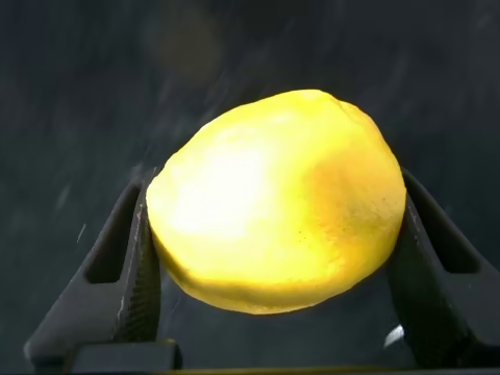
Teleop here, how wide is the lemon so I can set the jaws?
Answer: 7cm.
